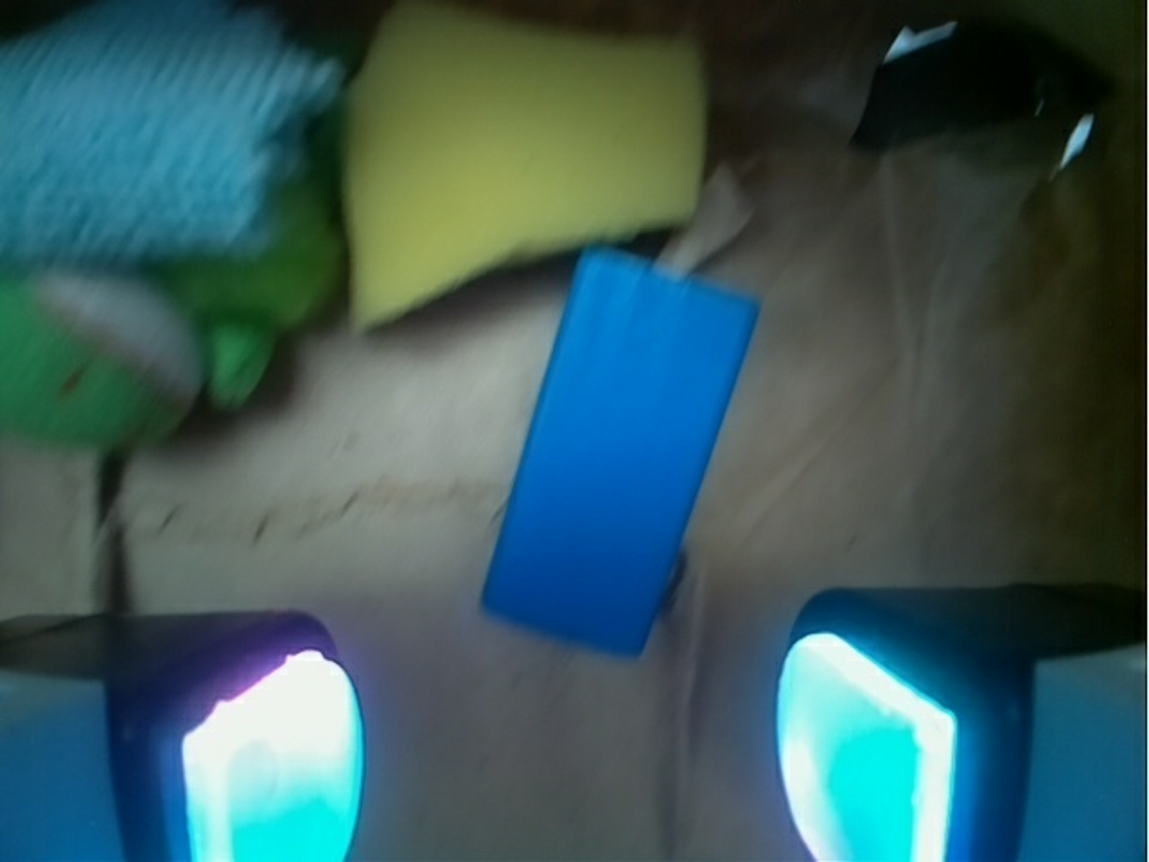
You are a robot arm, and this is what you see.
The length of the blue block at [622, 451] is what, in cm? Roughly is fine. 6 cm
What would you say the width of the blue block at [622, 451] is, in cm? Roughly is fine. 3 cm
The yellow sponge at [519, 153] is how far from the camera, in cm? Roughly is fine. 9 cm
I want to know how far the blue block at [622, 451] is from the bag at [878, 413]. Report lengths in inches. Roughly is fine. 2 in
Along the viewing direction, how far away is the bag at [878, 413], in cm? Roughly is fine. 12 cm
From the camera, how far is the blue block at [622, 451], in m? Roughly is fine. 0.10 m
